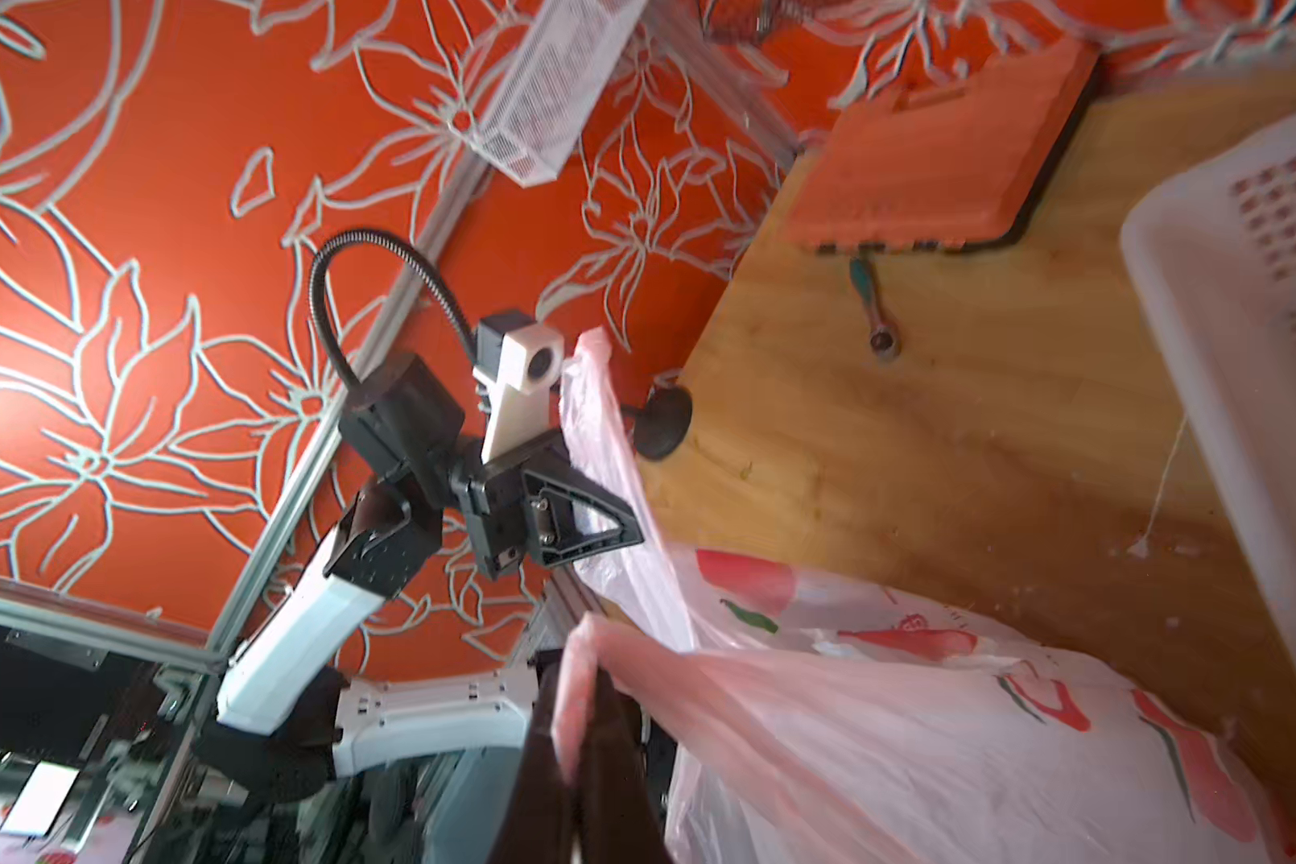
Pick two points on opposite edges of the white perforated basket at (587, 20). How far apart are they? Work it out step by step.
Physical size ≈ 10.3 cm
Edges: (528, 32), (610, 75)
Apparent size = √((610 - 528)² + (75 - 32)²) = 93 px
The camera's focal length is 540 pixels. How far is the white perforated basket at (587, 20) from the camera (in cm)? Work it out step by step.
Depth = focal length × physical size / apparent size = 540 × 10.3 / 93 = 59.8 cm
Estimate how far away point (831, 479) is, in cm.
56.7
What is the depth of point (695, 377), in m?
0.833
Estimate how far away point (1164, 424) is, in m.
0.374
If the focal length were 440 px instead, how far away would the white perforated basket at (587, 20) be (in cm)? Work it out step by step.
Depth = focal length × physical size / apparent size = 440 × 10.3 / 93 = 48.7 cm
